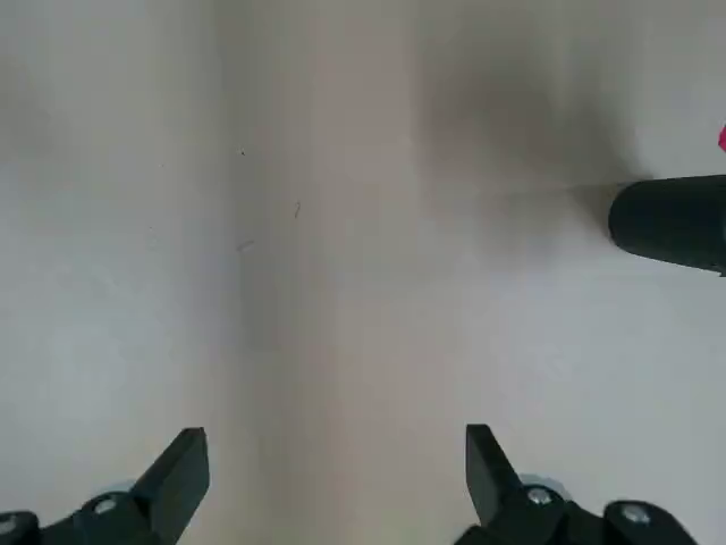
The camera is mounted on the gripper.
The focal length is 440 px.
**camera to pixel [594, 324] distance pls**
57.7 centimeters

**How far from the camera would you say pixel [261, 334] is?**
58.2 centimeters

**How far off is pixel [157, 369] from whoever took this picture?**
59.1 centimeters

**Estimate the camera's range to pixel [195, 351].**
58.6 centimeters

